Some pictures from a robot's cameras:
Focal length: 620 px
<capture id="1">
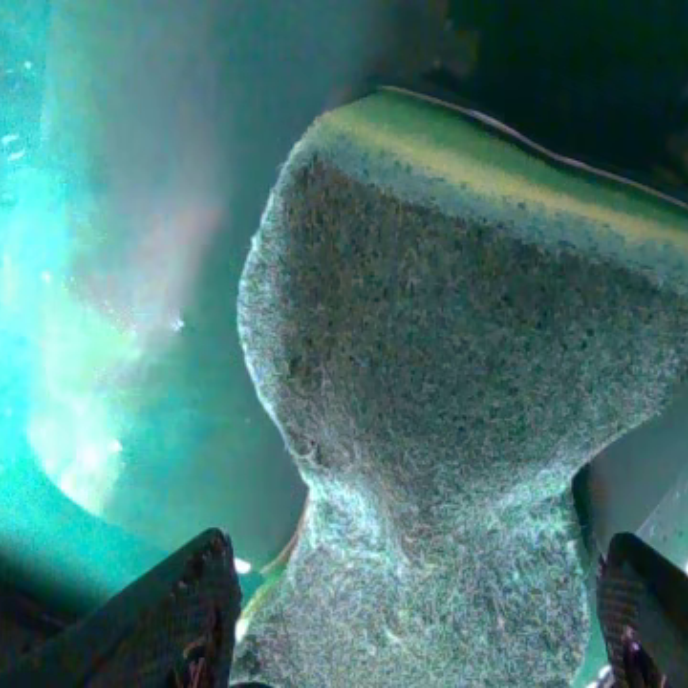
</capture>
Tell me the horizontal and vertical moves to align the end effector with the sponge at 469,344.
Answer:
7 mm to the right and 38 mm up to line up with the sponge at 469,344.
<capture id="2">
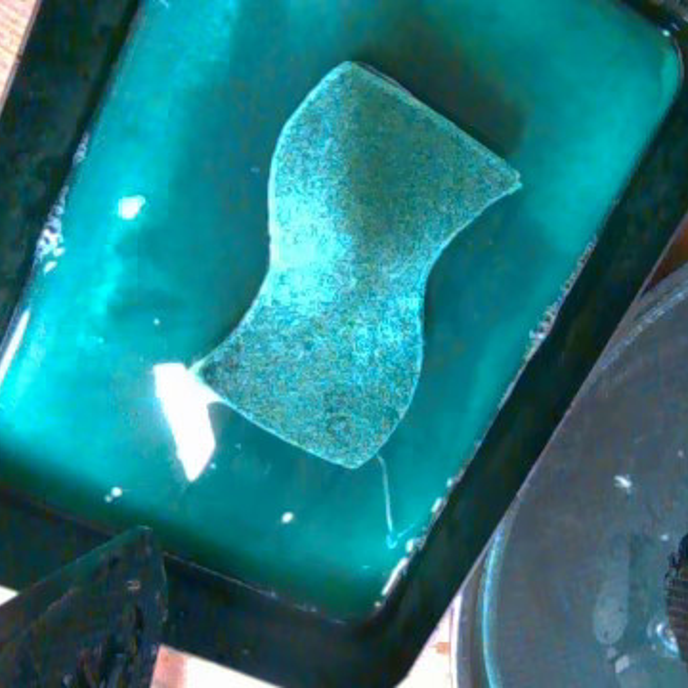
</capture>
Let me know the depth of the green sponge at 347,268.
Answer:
The camera is 219 mm from the green sponge at 347,268.
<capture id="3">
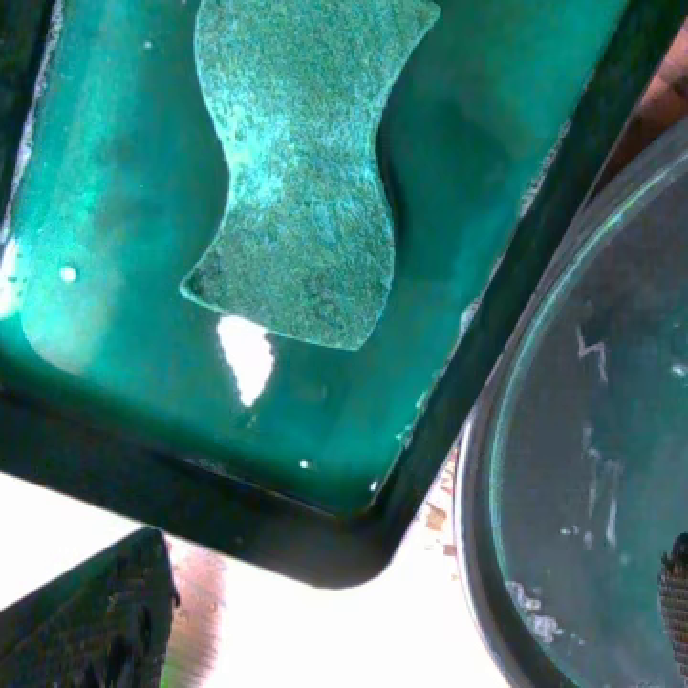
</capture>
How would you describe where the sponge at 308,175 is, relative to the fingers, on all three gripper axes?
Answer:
35 mm to the left, 33 mm up and 131 mm forward in the gripper frame.
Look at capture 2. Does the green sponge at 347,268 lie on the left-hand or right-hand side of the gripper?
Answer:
Left!
